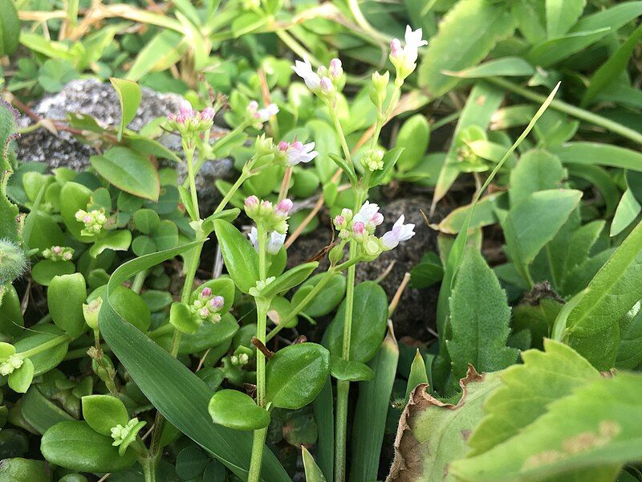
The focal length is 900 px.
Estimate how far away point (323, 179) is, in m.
0.223
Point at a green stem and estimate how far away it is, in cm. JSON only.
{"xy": [44, 346], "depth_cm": 18.0}
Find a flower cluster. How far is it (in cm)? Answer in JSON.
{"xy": [367, 228], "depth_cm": 16.9}
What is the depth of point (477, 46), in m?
0.241
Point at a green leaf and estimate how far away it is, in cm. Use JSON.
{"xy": [478, 319], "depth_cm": 18.8}
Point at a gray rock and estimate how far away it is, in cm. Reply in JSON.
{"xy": [108, 116], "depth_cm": 22.9}
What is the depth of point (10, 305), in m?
0.185
